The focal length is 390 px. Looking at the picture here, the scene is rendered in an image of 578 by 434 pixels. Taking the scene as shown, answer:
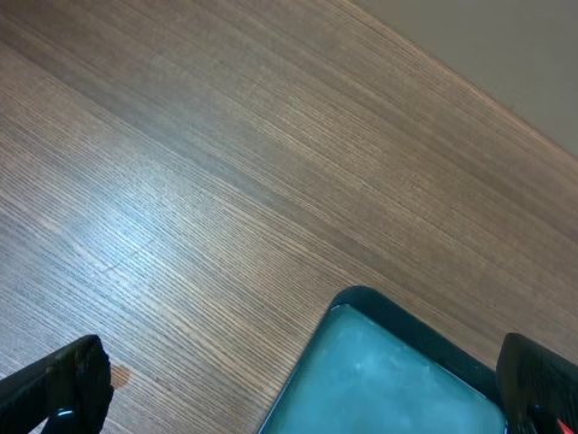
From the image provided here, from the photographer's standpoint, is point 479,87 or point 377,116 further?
point 479,87

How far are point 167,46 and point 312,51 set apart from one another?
0.462ft

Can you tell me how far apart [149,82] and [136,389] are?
252mm

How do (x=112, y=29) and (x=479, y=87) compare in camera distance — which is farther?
(x=479, y=87)

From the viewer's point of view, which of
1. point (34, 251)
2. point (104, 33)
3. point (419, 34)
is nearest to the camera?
point (34, 251)

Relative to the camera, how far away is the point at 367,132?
37.7cm

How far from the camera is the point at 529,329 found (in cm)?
33.6

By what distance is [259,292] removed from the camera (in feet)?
1.003

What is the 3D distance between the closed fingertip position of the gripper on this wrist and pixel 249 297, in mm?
213

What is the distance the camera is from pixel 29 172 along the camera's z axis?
12.01 inches

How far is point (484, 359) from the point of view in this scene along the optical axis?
31.9 cm

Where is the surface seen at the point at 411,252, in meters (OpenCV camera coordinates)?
(0.108, 0.031, 0.341)

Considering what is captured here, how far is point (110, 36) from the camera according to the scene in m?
0.361

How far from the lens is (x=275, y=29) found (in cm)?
40.0

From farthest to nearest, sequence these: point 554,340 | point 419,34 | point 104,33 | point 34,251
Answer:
point 419,34 → point 104,33 → point 554,340 → point 34,251

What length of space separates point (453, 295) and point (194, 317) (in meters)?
0.217

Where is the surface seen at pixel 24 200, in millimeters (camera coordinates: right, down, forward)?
(-197, -12, 297)

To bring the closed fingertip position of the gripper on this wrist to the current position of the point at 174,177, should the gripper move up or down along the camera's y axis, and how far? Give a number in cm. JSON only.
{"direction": "up", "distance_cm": 6.6}

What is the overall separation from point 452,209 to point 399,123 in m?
0.099

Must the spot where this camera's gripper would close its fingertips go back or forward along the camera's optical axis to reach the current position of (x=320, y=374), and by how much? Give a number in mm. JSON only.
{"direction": "forward", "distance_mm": 194}

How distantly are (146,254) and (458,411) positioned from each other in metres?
0.269

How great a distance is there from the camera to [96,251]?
0.965 feet

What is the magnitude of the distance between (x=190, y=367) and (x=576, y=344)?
0.335 m

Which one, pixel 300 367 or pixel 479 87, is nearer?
pixel 300 367

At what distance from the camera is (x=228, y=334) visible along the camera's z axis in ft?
0.955

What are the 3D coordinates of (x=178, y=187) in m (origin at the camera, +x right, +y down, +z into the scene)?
(-0.090, -0.024, 0.323)

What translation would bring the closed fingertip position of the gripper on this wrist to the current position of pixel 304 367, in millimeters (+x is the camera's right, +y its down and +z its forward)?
(9, 77, 194)
